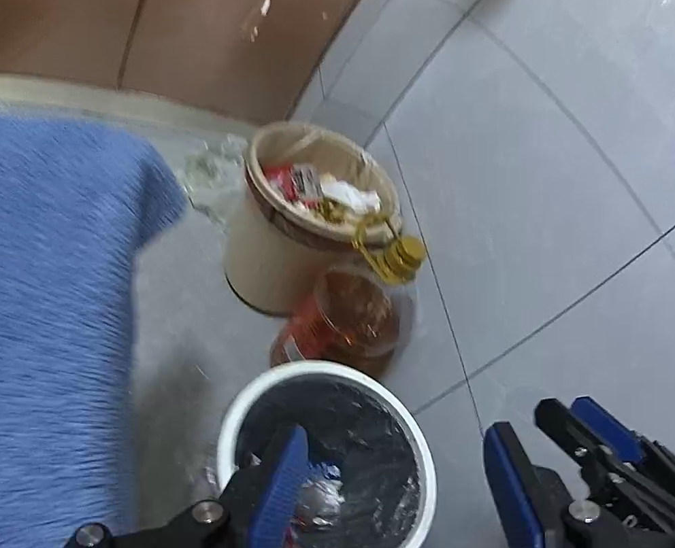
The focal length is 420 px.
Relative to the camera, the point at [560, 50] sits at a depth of 448 mm.
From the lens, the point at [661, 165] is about 307 mm away.
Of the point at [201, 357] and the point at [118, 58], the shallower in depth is the point at [201, 357].
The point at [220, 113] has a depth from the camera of 987 mm.
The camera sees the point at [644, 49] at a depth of 329 mm.
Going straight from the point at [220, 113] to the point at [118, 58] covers 314 mm.
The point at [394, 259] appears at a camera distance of 530 mm.
